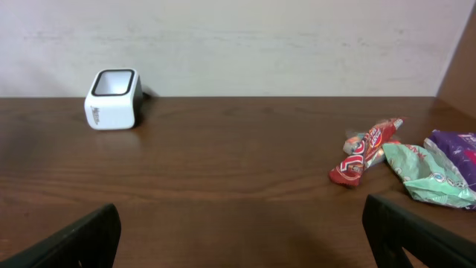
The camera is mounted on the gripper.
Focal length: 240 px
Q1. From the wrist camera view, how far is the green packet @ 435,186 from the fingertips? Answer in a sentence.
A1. It measures 32.3 cm.

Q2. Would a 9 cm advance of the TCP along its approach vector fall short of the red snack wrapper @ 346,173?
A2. yep

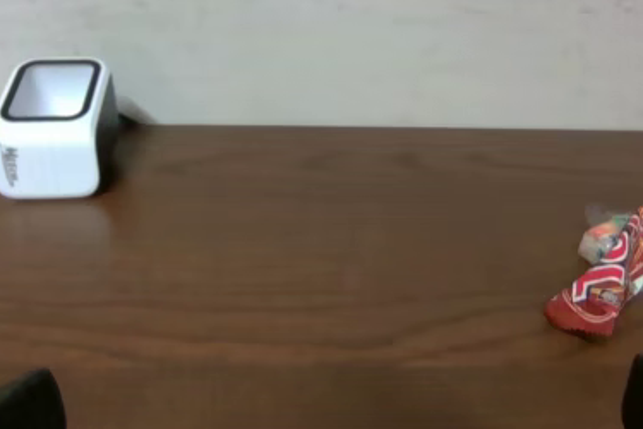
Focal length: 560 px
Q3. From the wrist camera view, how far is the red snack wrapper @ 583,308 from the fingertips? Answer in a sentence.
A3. It measures 28.6 cm.

